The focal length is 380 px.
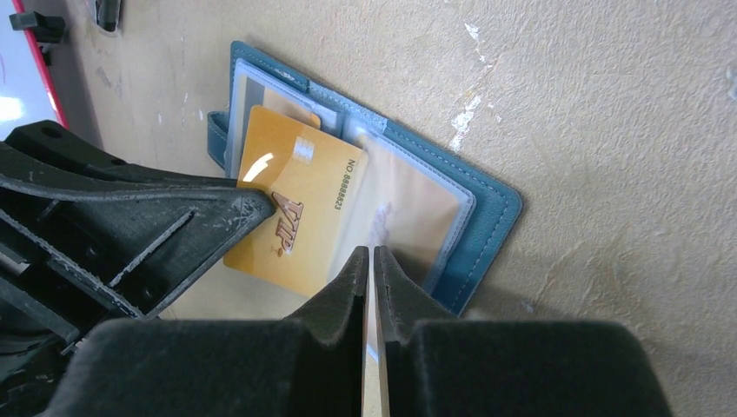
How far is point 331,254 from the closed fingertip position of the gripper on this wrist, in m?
0.028

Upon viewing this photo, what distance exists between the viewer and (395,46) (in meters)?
0.133

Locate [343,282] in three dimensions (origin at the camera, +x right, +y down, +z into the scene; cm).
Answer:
(-0.9, 1.9, 10.4)

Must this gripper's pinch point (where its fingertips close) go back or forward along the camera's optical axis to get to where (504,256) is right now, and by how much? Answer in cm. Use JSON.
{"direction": "back", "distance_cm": 2.5}

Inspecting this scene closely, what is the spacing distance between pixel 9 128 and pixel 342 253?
0.447m

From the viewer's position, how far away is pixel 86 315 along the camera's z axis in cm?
16.7

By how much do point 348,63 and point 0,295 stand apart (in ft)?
0.558

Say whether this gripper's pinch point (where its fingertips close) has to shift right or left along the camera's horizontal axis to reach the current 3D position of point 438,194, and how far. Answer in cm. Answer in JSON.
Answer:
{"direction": "right", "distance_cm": 2.3}

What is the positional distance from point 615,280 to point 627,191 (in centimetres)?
2.5

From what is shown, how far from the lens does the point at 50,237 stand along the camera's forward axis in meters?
0.156

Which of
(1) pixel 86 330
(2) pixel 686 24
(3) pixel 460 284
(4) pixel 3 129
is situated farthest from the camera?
(4) pixel 3 129

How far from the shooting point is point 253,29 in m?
0.185

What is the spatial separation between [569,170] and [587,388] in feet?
0.288

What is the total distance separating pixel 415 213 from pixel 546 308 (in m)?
0.054

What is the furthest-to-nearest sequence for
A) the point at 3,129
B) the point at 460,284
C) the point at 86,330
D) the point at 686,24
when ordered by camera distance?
the point at 3,129, the point at 86,330, the point at 460,284, the point at 686,24

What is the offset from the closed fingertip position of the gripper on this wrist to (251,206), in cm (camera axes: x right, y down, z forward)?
(-5.3, -1.9, 1.7)

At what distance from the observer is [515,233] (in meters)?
0.120

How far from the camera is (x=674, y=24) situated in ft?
0.274

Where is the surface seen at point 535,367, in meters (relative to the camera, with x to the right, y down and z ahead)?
(0.013, 0.013, 0.031)

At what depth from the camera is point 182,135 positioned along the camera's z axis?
0.267 m

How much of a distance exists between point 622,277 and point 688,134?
40 millimetres

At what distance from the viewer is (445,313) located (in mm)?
83

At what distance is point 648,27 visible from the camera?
87 millimetres

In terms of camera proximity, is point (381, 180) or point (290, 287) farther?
point (290, 287)

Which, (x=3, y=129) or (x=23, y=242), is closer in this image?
(x=23, y=242)

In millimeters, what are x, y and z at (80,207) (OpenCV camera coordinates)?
(-128, -3, 162)

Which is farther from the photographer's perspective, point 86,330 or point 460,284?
point 86,330
